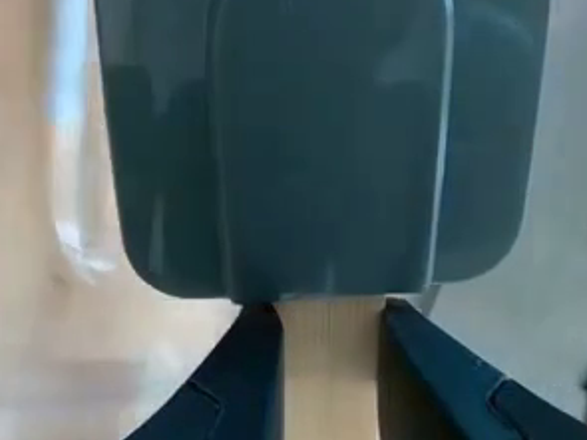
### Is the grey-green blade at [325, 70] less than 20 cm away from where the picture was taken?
yes

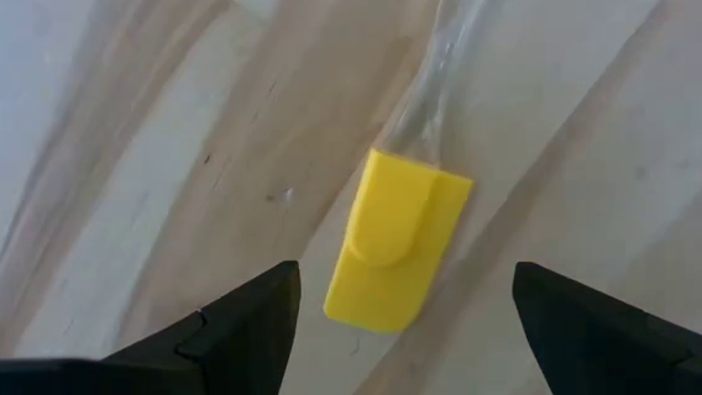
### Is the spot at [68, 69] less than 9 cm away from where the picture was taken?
no

